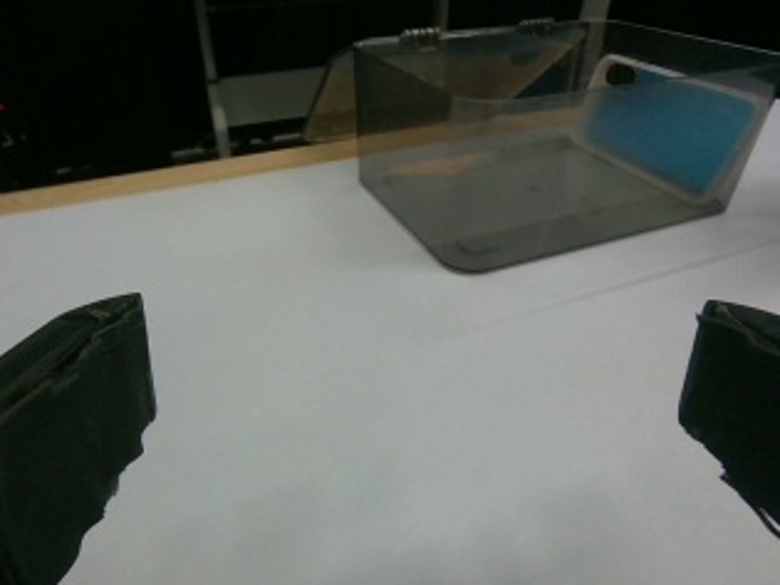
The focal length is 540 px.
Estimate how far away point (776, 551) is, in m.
0.177
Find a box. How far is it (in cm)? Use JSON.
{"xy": [563, 162], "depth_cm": 28.8}
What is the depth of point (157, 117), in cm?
158.7
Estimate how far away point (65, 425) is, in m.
0.066
